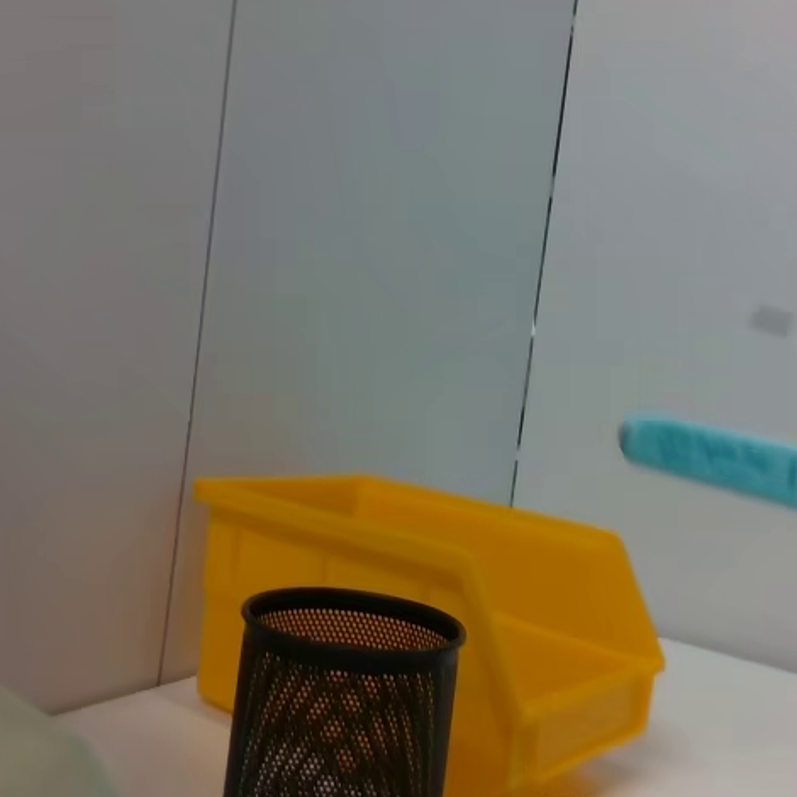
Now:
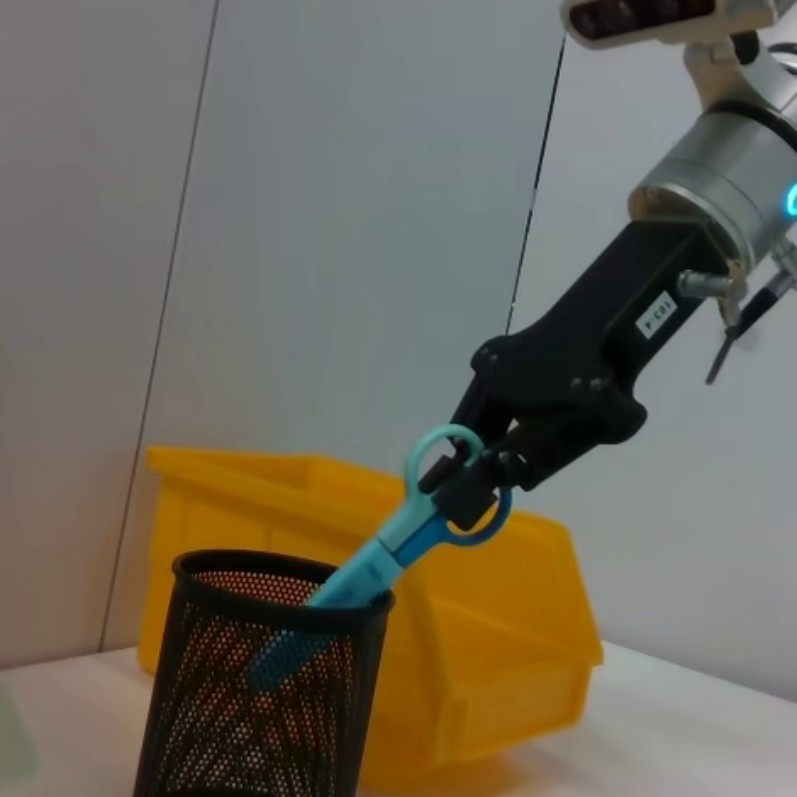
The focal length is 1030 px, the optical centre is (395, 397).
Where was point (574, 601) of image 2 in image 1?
[632, 608]
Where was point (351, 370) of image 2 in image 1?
[385, 382]
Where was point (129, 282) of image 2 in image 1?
[166, 316]
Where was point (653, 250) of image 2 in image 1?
moved
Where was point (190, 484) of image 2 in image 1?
[241, 514]
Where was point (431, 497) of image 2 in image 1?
moved
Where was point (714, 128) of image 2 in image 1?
moved
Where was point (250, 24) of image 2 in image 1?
[267, 47]
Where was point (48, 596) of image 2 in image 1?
[106, 633]
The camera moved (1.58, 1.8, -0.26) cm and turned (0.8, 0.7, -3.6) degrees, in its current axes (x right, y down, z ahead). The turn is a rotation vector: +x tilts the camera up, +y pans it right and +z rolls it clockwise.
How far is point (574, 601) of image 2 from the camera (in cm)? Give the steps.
Same point in image 1: (632, 608)
Lens distortion: small
Without the rotation = (632, 608) rotated by (-0.8, -0.7, 3.6) degrees = (605, 637)
Parallax in y = 637 - 601 = 36 px
Pixels from centre = 637 - 397 = 240 px
Depth = (focal length * move down - pixels from centre * move ahead) / parallax = (1030 * 1.8 - 240 * (-0.26)) / 36 = (1854 - (-62.4)) / 36 = 1916.4 / 36 = 53.2 cm
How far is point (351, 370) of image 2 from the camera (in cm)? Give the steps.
Same point in image 1: (385, 382)
Lens distortion: small
Without the rotation = (385, 382) rotated by (-0.8, -0.7, 3.6) degrees = (373, 395)
Parallax in y = 395 - 370 = 25 px
Pixels from centre = 395 - 397 = -2 px
Depth = (focal length * move down - pixels from centre * move ahead) / parallax = (1030 * 1.8 - (-2) * (-0.26)) / 25 = (1854 - 0.52) / 25 = 1853.48 / 25 = 74.1 cm
